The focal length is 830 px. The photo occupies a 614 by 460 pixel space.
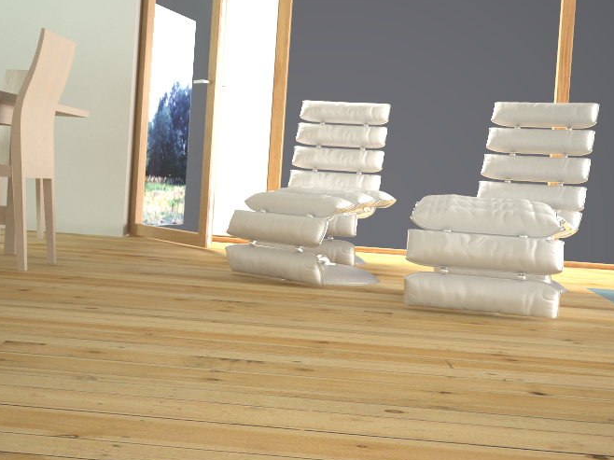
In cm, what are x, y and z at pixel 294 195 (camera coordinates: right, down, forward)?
(-6, -16, 377)

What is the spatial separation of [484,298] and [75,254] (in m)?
2.26

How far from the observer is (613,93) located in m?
5.38

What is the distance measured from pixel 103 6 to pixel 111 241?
62.5 inches

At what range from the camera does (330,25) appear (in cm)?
552

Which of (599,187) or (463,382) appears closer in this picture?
(463,382)

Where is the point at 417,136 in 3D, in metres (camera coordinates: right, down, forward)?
(0.74, -0.63, 5.51)

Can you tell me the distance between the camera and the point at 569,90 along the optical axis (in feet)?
17.7

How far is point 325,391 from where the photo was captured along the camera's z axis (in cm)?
181

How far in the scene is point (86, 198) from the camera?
558 centimetres

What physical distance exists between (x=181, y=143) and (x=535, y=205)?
2.63m

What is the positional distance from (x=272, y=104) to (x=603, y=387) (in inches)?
153

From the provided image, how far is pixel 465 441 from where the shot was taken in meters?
1.51

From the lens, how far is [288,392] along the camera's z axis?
5.86ft

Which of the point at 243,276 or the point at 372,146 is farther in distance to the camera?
the point at 372,146

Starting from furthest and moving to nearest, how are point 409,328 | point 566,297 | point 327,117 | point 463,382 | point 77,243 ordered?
point 327,117
point 77,243
point 566,297
point 409,328
point 463,382

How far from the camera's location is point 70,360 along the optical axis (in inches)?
77.1

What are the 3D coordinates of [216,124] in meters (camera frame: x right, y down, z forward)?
(-0.55, -0.63, 4.97)

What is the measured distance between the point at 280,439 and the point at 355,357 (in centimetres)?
74

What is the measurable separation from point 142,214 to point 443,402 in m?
4.08

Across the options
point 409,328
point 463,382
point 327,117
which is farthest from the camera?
point 327,117

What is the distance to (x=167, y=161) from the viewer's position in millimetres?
5342

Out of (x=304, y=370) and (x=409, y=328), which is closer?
(x=304, y=370)
